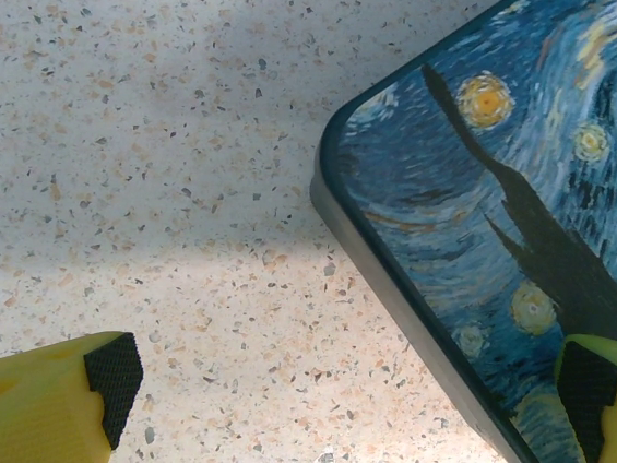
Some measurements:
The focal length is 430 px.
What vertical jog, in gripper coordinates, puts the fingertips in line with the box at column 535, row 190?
0.031 m up
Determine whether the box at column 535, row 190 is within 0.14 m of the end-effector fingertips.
yes
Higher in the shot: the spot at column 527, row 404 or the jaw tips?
the jaw tips
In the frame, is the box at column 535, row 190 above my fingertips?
yes
